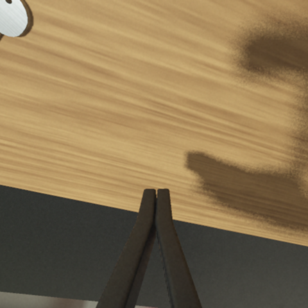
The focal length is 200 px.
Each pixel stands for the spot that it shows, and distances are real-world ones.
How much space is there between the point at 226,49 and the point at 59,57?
11.2 cm

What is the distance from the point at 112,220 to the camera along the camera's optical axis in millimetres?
1913

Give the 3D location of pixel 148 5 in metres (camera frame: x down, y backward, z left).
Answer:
(-0.087, -0.116, 0.003)

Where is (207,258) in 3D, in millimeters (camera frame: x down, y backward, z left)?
(1271, -2317, -660)

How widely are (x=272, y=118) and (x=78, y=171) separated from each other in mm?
188

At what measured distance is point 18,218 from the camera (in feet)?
6.515

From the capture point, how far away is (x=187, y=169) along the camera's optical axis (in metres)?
0.195

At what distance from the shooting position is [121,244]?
2.196m

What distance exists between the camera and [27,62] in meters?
0.144

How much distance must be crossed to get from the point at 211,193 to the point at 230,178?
29mm

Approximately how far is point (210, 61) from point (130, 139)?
90 millimetres

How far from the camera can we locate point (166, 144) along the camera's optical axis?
17.8 centimetres

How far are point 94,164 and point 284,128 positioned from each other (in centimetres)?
17.8

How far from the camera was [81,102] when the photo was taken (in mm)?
159

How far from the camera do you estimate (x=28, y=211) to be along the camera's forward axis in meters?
1.907

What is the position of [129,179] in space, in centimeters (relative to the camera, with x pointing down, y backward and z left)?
(2.7, -21.0, 2.5)

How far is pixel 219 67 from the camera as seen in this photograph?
0.434 ft

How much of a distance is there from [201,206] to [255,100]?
137mm
